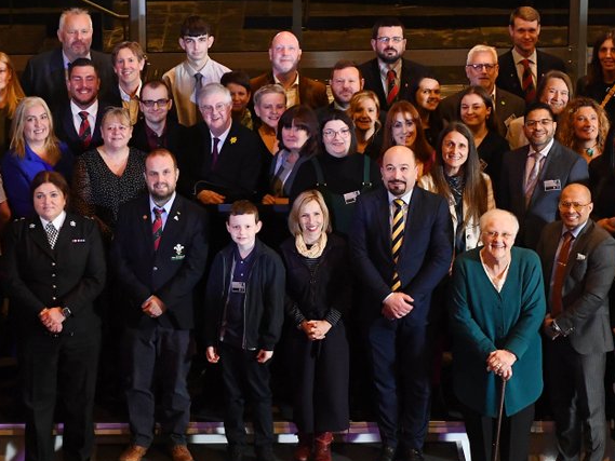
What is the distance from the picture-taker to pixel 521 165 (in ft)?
28.1

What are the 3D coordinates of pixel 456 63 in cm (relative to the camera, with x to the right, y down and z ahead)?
(100, -113, 1060)

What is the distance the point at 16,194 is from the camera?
843cm

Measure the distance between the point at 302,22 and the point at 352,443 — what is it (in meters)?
3.39

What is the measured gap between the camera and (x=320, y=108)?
348 inches

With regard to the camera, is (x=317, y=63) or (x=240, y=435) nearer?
(x=240, y=435)

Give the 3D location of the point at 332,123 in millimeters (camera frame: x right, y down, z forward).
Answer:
(129, -559, 8212)

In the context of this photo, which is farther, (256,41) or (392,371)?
(256,41)

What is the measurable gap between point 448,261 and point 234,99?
1.64 m

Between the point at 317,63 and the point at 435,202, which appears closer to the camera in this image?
the point at 435,202

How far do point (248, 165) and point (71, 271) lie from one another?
3.77 ft

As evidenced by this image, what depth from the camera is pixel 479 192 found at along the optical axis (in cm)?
843

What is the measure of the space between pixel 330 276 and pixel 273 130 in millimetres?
997

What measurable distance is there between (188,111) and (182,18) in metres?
1.61

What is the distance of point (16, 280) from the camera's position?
8.18 metres

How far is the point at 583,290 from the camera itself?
8.16 metres

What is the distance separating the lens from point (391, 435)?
8546 mm

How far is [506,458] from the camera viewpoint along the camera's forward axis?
8.41 meters

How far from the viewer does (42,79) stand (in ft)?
29.9

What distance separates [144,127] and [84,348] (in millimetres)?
1308

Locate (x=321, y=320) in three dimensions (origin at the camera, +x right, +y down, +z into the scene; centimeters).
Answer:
(7, 47, 829)
